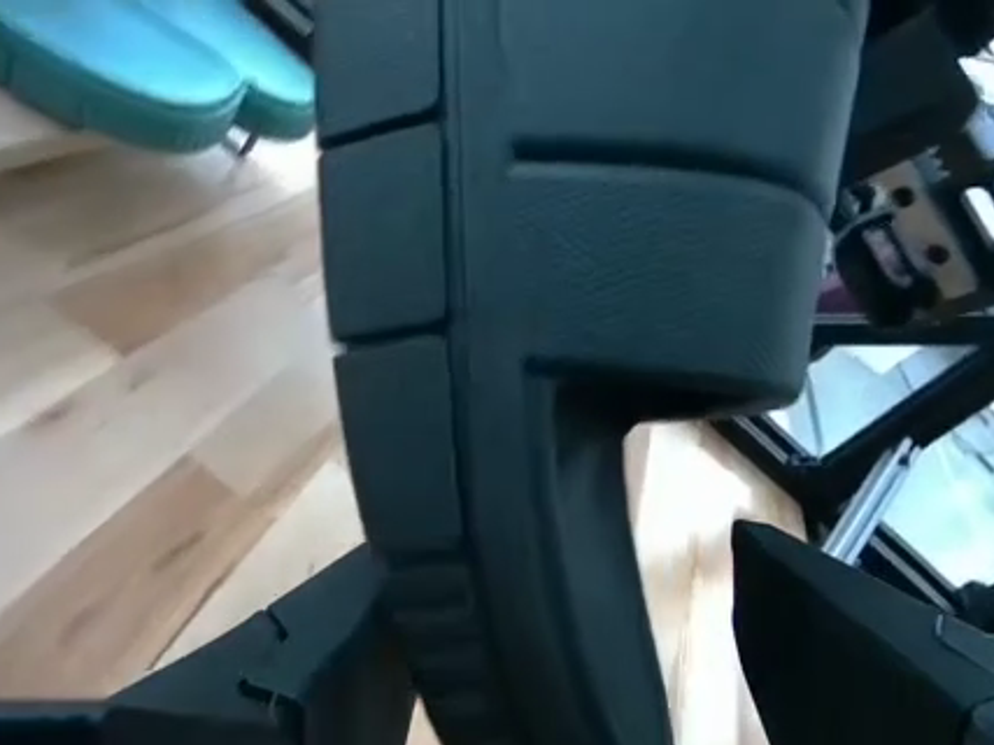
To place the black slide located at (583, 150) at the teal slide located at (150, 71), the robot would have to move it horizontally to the left in the image.
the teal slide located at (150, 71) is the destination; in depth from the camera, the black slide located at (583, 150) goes farther
